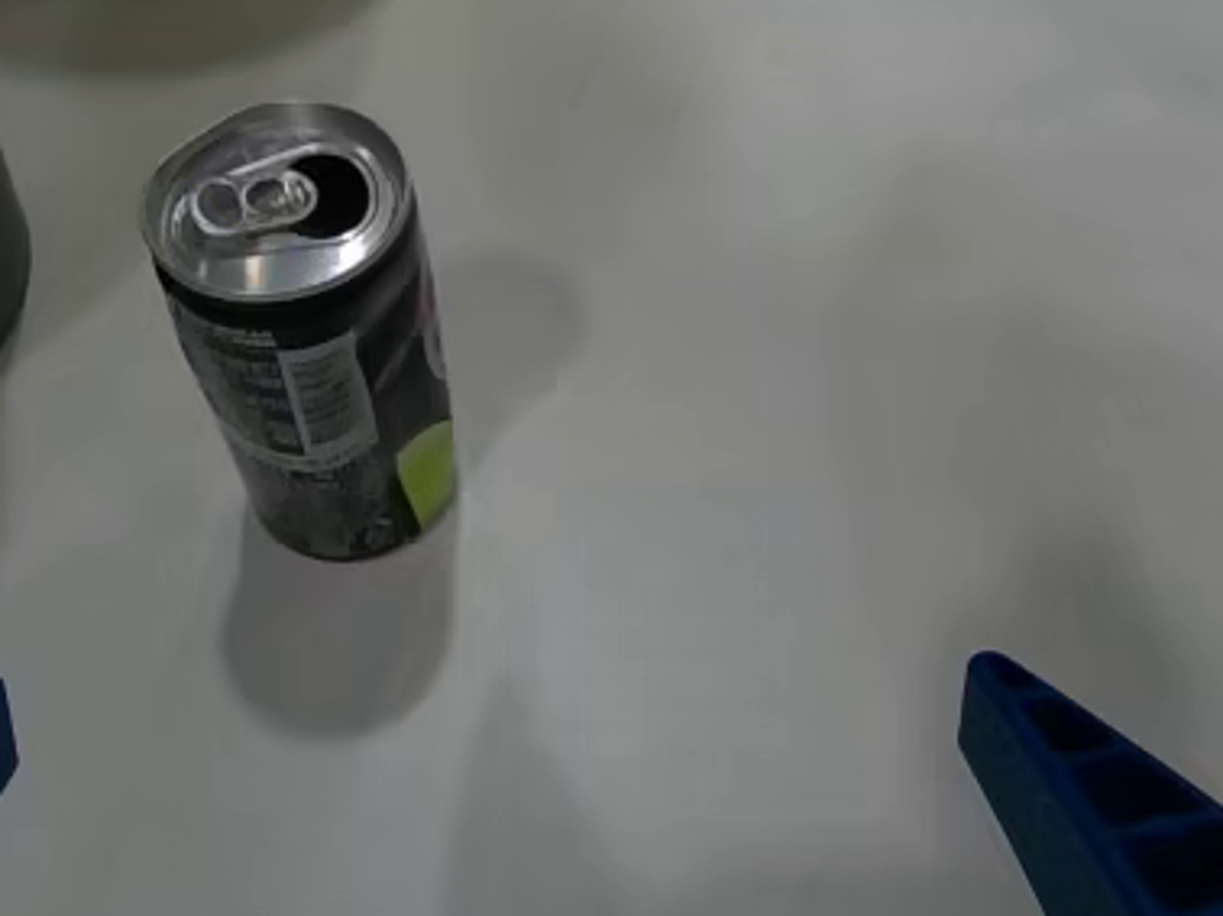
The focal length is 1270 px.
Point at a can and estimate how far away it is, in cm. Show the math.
Location: (302, 283)
Edge pixels: (196, 370), (432, 292)
Apparent size = sqrt((432 - 196)^2 + (370 - 292)^2) = 249 px
Real size ≈ 5.0 cm
Depth = focal length * real size / apparent size = 1270 * 5.0 / 249 = 25.5 cm
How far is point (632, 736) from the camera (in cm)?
28.2
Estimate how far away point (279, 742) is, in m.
0.285
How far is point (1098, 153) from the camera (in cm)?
38.2
